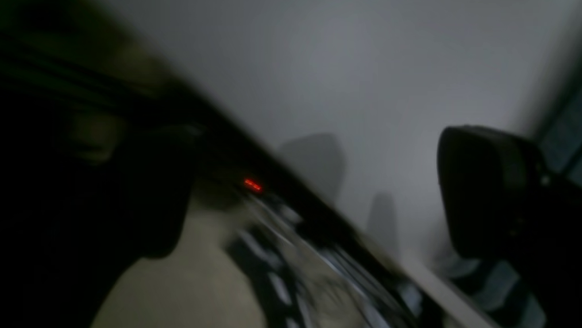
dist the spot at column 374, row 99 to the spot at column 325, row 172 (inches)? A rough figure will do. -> 2 in.
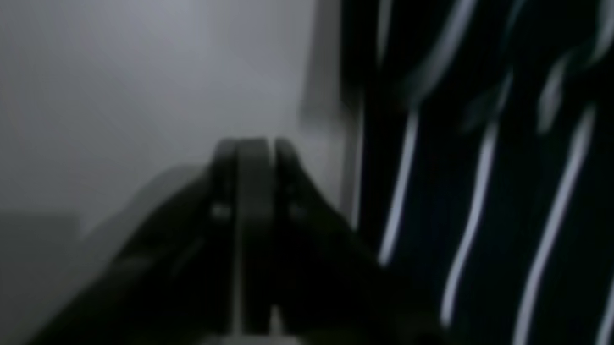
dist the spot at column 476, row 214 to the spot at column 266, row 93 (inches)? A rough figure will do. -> 3 in.
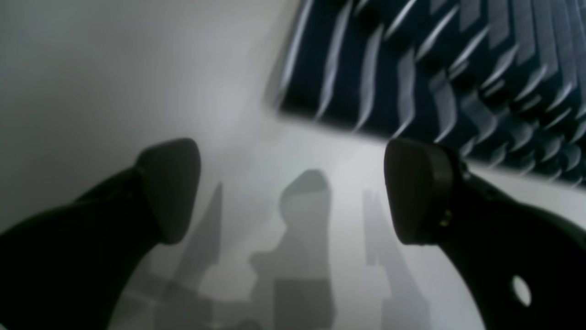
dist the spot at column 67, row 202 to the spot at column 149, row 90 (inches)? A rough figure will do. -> 3 in.
